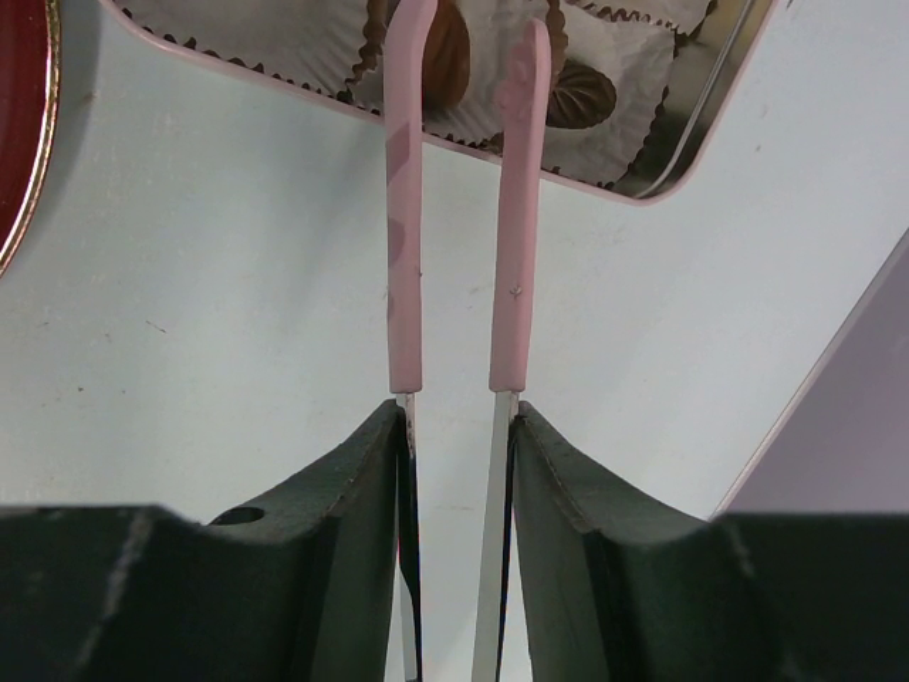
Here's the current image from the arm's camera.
The off-center distance of the red plate at column 30, row 117 from the gripper centerline is 123 mm to the left.
Moving straight along its axis, the tool tip reaches the level of the red plate at column 30, row 117 after 69 mm.
